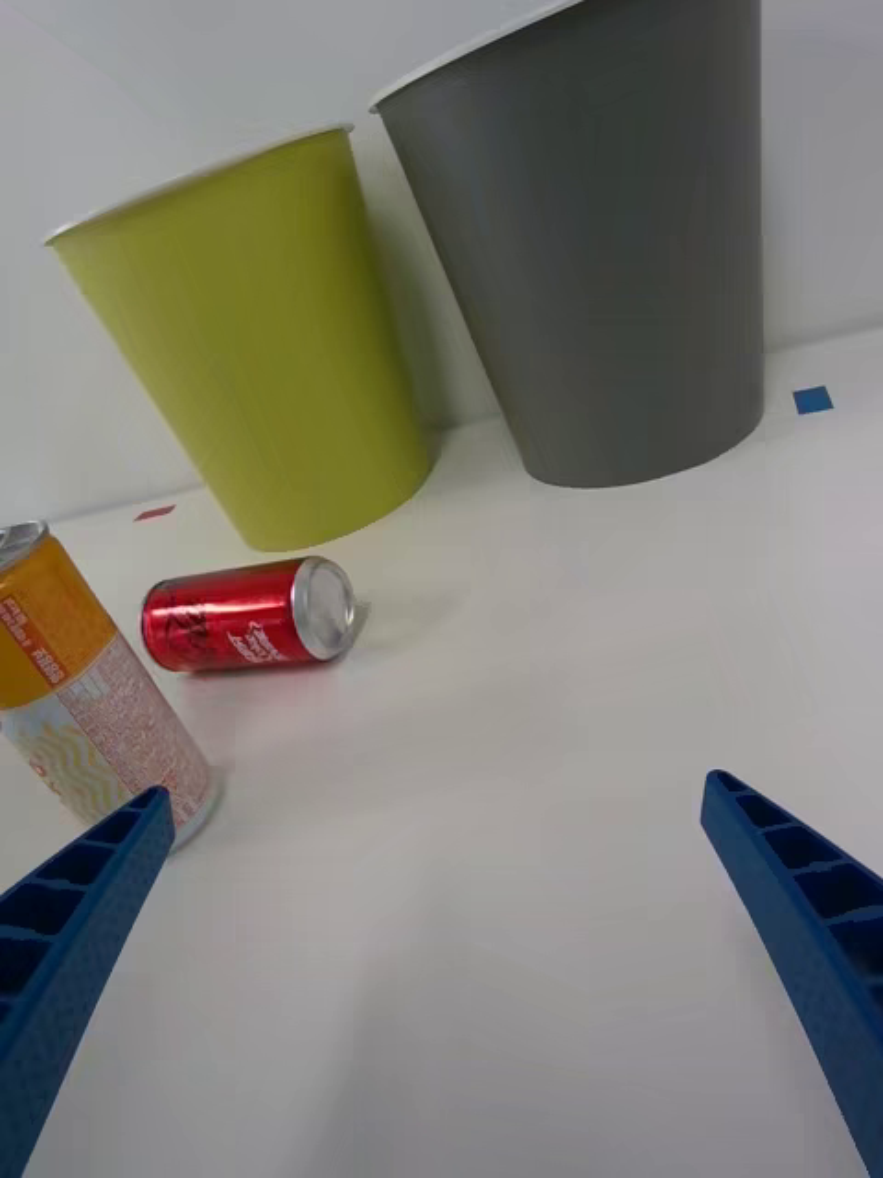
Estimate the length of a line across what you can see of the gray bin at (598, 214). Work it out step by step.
Actual size ≈ 17.3 cm
Edges: (436, 244), (760, 241)
Size in pixels = √((760 - 436)² + (244 - 241)²) = 324 px
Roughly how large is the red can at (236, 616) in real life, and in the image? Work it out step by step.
Actual size ≈ 11.0 cm
Edges: (143, 624), (354, 606)
Size in pixels = √((354 - 143)² + (624 - 606)²) = 212 px
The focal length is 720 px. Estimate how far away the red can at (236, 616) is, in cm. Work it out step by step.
Distance = focal length · actual size / size in pixels = 720 · 11.0 / 212 = 37.4 cm
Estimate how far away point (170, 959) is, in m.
0.242
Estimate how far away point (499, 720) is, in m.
0.291
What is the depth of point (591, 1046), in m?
0.179
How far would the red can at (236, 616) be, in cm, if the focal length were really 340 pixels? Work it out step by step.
Distance = focal length · actual size / size in pixels = 340 · 11.0 / 212 = 17.6 cm
